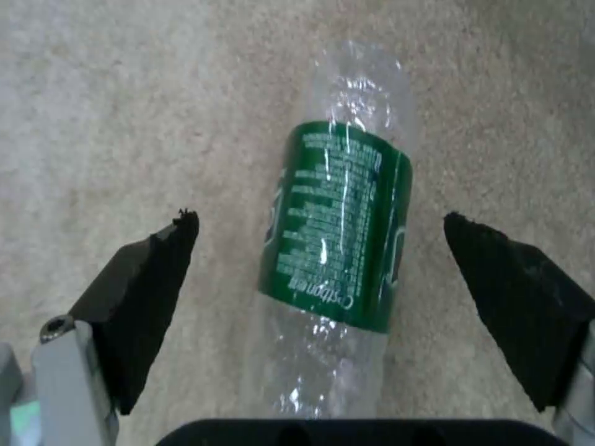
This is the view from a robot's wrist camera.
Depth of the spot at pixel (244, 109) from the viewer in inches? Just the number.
7.9

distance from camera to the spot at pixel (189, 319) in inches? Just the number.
7.0

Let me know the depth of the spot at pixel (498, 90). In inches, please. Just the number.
7.6

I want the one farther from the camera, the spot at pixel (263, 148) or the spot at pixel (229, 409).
spot at pixel (263, 148)

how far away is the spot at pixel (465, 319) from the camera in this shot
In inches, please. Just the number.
6.7

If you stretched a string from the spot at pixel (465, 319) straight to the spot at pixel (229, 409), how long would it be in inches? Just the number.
5.4

